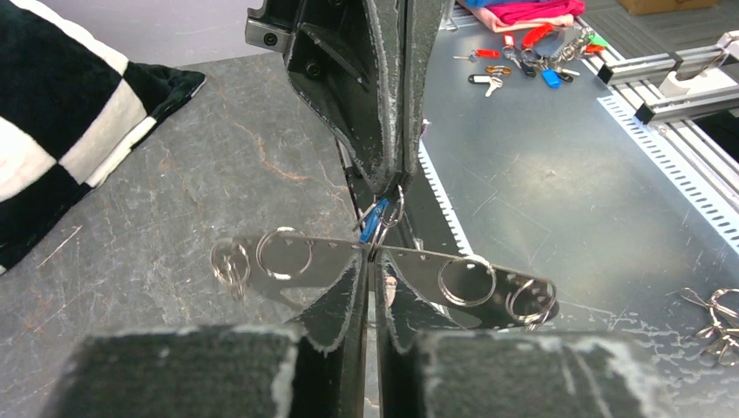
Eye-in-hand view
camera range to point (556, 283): 18.2 inches.
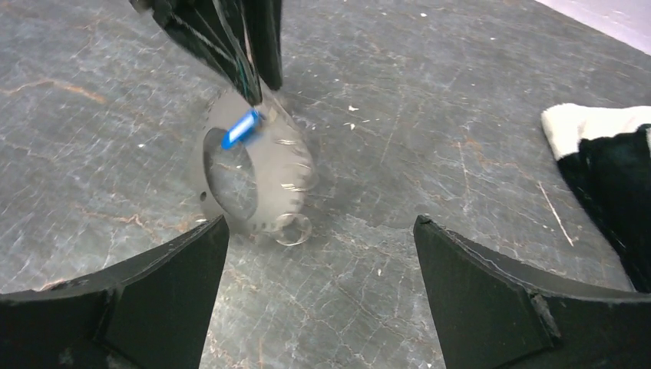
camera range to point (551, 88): 15.9 inches.
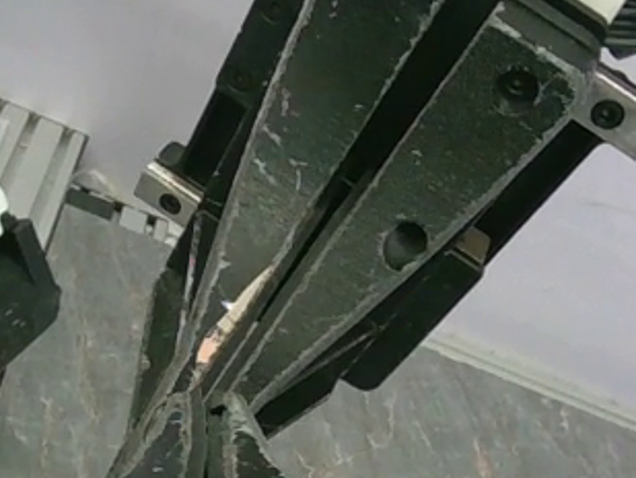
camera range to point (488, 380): 30.8 inches.
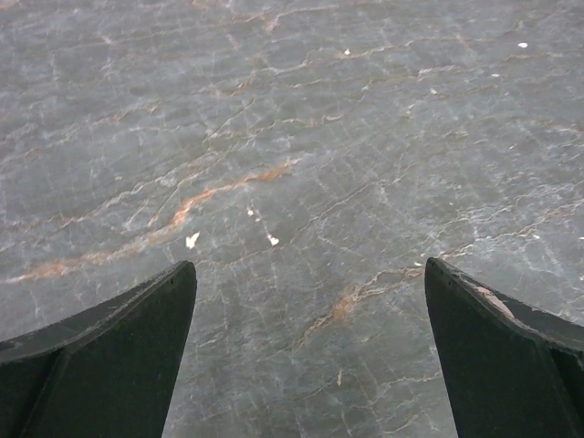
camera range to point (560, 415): 2.6 inches.
